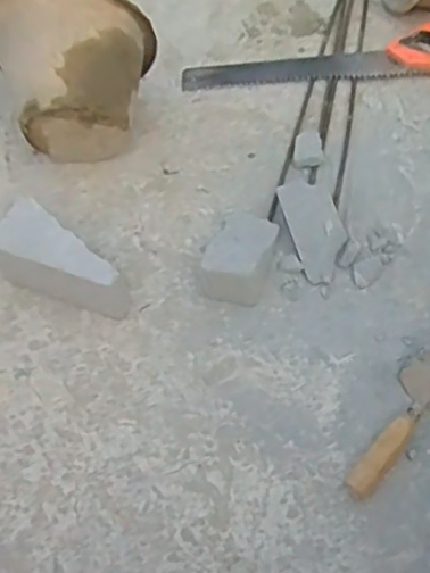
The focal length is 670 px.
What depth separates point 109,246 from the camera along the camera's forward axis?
1.051 metres

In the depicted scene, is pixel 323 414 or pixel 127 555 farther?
pixel 323 414

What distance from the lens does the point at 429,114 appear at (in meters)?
1.182

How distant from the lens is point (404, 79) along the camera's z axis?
123.9cm

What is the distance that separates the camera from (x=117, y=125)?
1.087m

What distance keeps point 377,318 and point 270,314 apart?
0.150 metres

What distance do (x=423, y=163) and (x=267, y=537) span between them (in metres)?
0.677

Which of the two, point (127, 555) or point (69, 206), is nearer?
point (127, 555)

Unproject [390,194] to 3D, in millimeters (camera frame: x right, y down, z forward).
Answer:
(279, -143, 1069)

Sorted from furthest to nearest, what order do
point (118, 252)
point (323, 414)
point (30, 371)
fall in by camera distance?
point (118, 252)
point (30, 371)
point (323, 414)

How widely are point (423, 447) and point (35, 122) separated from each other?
721 mm

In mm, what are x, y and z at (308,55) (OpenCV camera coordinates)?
(182, -432, 1335)

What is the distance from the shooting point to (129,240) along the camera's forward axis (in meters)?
1.056

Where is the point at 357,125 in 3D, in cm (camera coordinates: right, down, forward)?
(24.7, -27.2, 118.0)

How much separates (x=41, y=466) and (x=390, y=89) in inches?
34.26

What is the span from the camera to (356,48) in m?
1.326

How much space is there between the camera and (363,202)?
1059 millimetres

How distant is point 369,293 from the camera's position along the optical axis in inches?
37.17

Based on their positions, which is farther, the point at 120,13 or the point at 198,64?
the point at 198,64

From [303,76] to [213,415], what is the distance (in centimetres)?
71.1

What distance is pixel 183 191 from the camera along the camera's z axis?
111.2 cm

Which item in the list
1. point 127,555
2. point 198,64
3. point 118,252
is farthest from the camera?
point 198,64

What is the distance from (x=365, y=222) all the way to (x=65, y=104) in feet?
1.535
